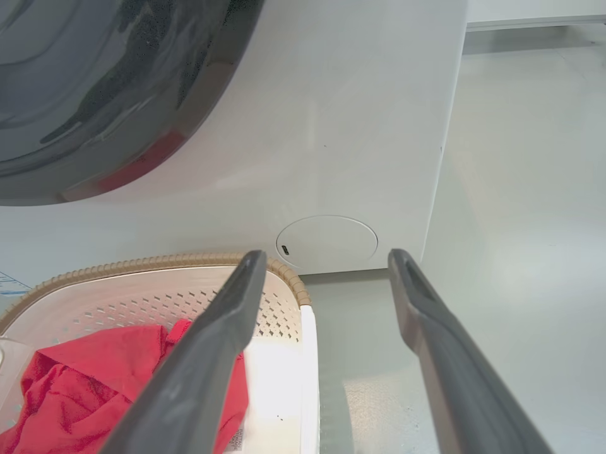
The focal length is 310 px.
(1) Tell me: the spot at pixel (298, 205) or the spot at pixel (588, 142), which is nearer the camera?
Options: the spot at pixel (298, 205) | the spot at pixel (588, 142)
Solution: the spot at pixel (298, 205)
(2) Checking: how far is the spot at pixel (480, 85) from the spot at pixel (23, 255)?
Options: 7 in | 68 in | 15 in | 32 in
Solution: 32 in
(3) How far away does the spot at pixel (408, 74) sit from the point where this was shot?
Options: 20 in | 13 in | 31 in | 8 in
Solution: 8 in
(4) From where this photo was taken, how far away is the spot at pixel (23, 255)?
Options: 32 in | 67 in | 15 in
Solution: 15 in
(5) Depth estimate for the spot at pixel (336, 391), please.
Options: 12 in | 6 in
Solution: 12 in
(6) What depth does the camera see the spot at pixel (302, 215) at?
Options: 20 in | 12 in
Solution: 12 in
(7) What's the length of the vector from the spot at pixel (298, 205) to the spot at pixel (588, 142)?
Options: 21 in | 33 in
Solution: 21 in
